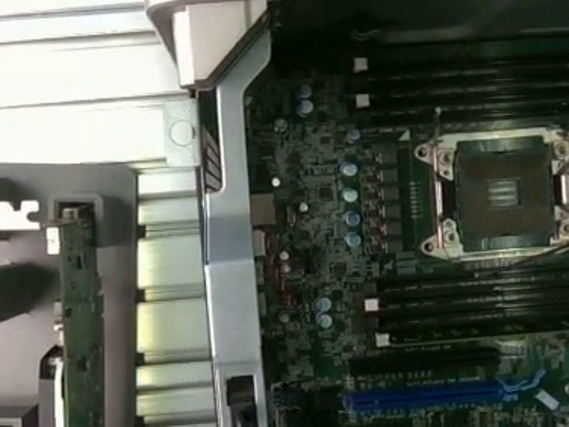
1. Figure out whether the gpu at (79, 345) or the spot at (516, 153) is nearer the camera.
gpu at (79, 345)
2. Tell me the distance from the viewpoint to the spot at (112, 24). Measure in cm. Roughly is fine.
37
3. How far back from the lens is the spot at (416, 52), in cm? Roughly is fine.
35
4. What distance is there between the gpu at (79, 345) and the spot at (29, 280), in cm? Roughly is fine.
8
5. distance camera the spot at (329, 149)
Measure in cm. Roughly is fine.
35
